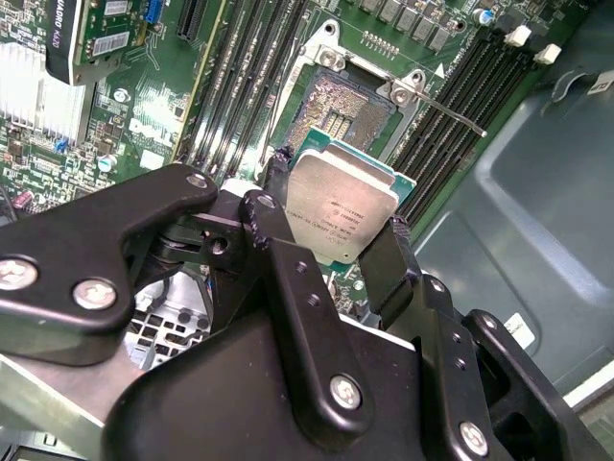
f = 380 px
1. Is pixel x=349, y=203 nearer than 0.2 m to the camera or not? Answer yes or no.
yes
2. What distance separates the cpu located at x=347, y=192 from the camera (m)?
0.141
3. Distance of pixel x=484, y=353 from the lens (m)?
0.108
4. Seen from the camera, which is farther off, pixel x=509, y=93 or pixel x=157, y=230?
pixel x=509, y=93
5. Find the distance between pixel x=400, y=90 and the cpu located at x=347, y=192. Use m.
0.103
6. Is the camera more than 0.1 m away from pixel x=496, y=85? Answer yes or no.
yes
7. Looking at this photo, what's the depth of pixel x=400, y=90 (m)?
0.212
